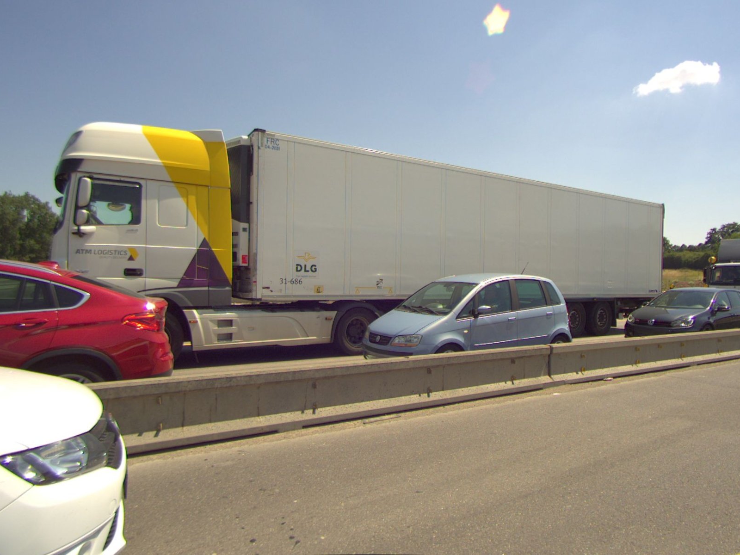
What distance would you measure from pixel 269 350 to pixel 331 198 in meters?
3.11

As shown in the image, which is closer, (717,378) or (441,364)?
(441,364)

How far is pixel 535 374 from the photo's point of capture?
650cm

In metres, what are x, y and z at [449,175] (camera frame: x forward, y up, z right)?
(10.32, 2.22, 1.81)

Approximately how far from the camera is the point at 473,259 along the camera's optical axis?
10.7 meters

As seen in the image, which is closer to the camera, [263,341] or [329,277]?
[263,341]

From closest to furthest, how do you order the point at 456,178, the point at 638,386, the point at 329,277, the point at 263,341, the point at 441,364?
the point at 441,364
the point at 638,386
the point at 263,341
the point at 329,277
the point at 456,178

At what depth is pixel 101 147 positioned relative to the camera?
6952 millimetres

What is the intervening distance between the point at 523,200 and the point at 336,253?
5.51 meters

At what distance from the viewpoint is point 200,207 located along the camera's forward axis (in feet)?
25.1

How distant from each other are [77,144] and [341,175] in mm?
4323

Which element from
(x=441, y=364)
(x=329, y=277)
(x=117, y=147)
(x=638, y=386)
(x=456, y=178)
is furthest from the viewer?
(x=456, y=178)

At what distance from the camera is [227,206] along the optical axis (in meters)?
7.81

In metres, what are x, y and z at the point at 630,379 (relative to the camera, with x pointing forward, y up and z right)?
(7.01, -1.52, 4.03)

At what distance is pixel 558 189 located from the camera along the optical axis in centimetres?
1232

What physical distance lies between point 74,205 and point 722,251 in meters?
25.5

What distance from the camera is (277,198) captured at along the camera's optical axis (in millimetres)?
8202

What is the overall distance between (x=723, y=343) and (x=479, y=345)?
20.7 ft

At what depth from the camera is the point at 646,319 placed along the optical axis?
36.5ft

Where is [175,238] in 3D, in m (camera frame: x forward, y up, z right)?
(7.43, 0.61, -3.17)

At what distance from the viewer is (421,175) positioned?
32.5 ft

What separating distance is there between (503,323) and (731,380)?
3723mm
